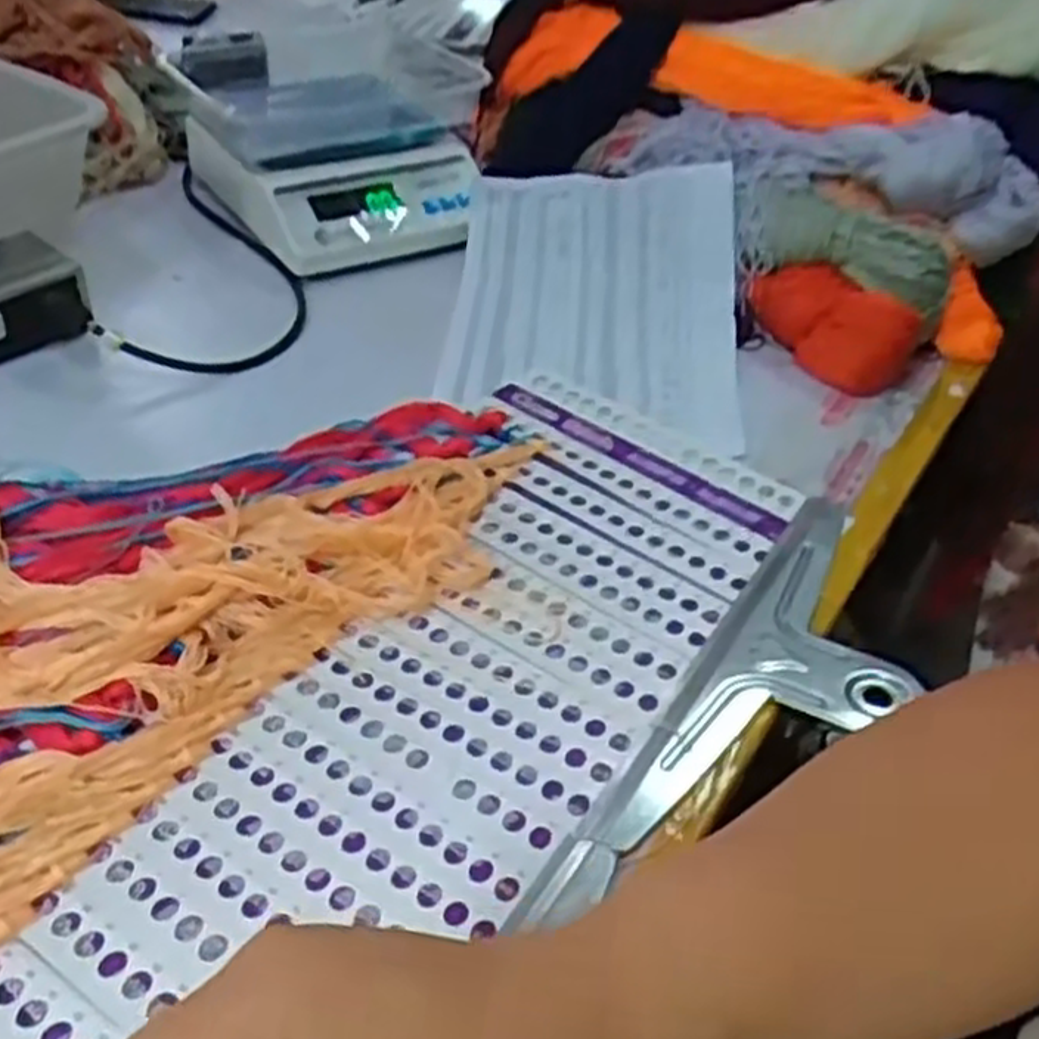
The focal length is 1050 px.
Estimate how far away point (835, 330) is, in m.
0.738
